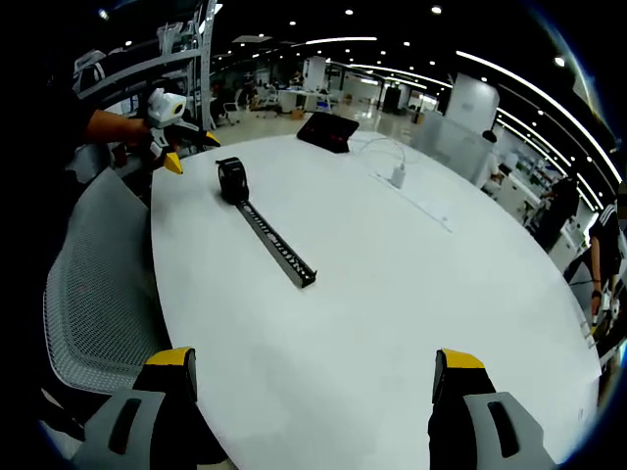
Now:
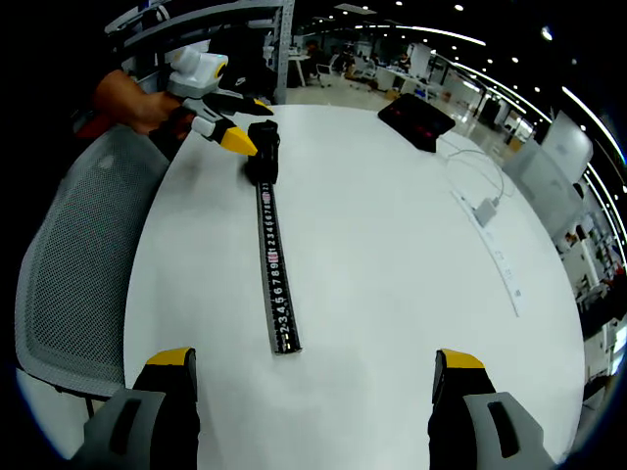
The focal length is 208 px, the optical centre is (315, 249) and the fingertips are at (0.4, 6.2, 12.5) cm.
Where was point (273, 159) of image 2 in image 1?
[244, 182]
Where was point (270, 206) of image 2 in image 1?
[253, 212]
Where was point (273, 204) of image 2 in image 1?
[255, 211]
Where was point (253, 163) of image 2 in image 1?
[227, 189]
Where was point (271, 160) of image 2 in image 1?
[242, 182]
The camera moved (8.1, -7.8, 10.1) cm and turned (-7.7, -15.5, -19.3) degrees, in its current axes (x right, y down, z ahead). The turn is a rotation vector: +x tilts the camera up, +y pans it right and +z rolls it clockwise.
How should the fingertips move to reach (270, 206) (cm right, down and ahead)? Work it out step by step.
Match in image 1: (253, 212)
Lens distortion: small
With the camera's turn undone = (253, 212) rotated by (7.7, 15.5, 19.3) degrees = (329, 175)
Disparity in x = 329 - 270 = 59 px
Pixels from centre = 329 - 315 = 14 px
Depth = (focal length · move right - pixels from centre · move ahead) / disparity = (208 · 8.1 - 14 · 10.1) / 59 = (1684.8 - 141.4) / 59 = 1543.4 / 59 = 26.2 cm
Right of the camera ≈ -5.8 cm
Down from the camera ≈ -5.7 cm
Offset = (right, down, depth) - fingertips = (-5.8, -5.7, 26.2) - (0.4, 6.2, 12.5) = (-6.2, -11.9, 13.7) cm
Would closing now pinch that exact spot? no
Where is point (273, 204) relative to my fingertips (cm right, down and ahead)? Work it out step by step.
Match in image 1: (255, 211)
Lens distortion: small
With the camera's turn undone = (255, 211) rotated by (7.7, 15.5, 19.3) degrees = (331, 175)
Disparity in x = 331 - 273 = 58 px
Pixels from centre = 331 - 315 = 16 px
Depth = (focal length · move right - pixels from centre · move ahead) / disparity = (208 · 8.1 - 16 · 10.1) / 58 = (1684.8 - 161.6) / 58 = 1523.2 / 58 = 26.3 cm
Right of the camera ≈ -5.4 cm
Down from the camera ≈ -6.0 cm
Offset = (right, down, depth) - fingertips = (-5.4, -6.0, 26.3) - (0.4, 6.2, 12.5) = (-5.8, -12.2, 13.8) cm
Would closing now pinch that exact spot? no
